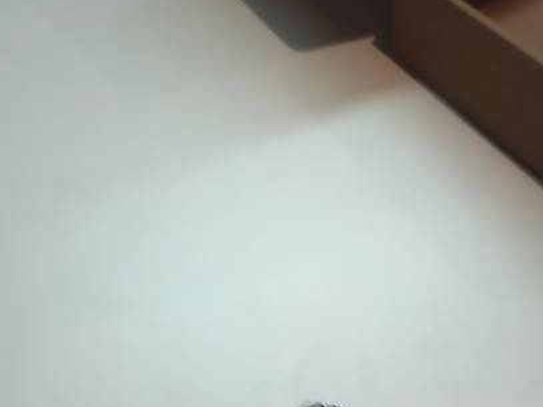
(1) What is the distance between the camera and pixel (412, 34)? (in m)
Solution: About 0.341m
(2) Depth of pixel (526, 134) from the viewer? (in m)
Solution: About 0.299m
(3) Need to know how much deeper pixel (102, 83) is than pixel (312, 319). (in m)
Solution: About 0.106m
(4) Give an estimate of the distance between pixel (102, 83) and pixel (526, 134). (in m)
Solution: About 0.245m
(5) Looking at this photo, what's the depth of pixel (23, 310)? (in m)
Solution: About 0.291m
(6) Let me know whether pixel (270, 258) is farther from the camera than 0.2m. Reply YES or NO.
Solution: YES
